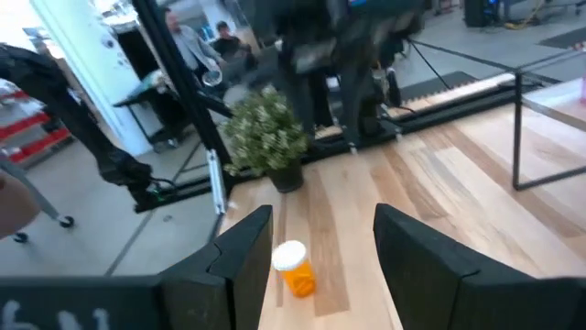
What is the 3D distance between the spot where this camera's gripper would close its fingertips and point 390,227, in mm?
28

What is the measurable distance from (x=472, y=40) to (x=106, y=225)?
15.990 ft

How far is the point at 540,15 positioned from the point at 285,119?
4.964 metres

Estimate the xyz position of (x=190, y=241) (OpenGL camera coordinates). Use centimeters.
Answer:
(-21.5, -15.5, -60.5)

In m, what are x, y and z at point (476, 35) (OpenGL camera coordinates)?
(2.503, 1.810, -4.050)

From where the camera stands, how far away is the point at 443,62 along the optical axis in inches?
137.92

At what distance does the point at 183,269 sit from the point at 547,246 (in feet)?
1.445

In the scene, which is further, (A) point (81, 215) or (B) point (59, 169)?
(B) point (59, 169)

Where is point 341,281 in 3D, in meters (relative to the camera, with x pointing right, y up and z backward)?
(0.063, -0.157, -0.402)

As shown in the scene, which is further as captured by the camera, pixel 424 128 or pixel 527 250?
pixel 424 128

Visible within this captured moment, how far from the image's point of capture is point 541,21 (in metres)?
3.638

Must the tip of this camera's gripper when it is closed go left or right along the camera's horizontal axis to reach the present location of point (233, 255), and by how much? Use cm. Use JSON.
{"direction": "left", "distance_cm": 2.5}

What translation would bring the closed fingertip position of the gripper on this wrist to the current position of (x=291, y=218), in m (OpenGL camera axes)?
(-0.018, -0.081, -0.453)

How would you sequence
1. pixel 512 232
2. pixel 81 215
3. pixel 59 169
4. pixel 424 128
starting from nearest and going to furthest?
1. pixel 512 232
2. pixel 424 128
3. pixel 81 215
4. pixel 59 169

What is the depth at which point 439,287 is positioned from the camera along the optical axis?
0.064 meters

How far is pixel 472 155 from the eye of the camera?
0.546 m

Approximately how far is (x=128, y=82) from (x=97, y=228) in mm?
2060

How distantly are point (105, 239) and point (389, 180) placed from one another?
286.8cm

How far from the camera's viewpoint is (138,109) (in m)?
3.922

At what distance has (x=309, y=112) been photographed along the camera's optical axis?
0.926 ft

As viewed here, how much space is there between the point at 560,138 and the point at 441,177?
21.1 cm

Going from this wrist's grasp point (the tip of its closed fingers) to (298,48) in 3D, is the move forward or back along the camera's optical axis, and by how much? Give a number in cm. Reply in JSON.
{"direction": "forward", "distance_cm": 15.6}

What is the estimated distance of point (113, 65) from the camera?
382.6cm

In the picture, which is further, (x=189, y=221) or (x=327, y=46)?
(x=189, y=221)

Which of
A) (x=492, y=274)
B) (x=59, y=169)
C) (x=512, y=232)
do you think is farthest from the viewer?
(x=59, y=169)

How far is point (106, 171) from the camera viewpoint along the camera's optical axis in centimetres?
71.9

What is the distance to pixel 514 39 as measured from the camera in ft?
11.240
